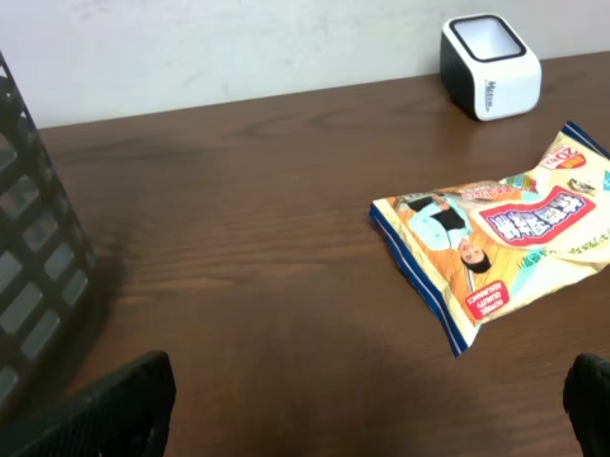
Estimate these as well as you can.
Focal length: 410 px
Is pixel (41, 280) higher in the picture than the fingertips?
Yes.
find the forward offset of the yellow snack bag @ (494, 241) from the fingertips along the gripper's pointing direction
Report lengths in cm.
19.1 cm forward.
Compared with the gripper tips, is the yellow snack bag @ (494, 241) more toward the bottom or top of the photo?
The yellow snack bag @ (494, 241) is closer to the top edge than the gripper tips.
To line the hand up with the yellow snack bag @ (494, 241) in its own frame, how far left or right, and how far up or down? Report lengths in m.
Move 0.093 m to the right and 0.066 m down.
